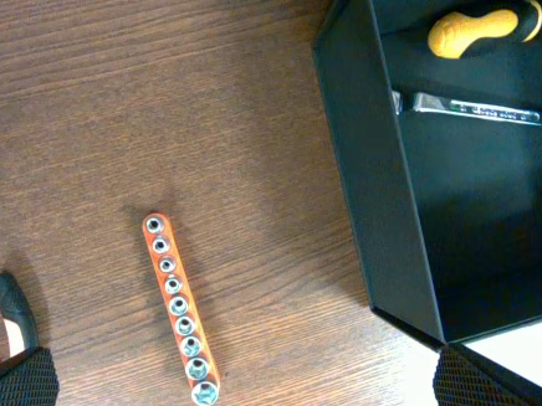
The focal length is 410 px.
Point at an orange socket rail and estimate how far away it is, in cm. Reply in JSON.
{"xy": [157, 229], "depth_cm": 24.2}
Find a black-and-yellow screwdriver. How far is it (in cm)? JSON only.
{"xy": [514, 20], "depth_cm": 24.2}
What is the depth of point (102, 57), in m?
0.25
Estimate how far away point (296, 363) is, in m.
0.27
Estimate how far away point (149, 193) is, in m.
0.26
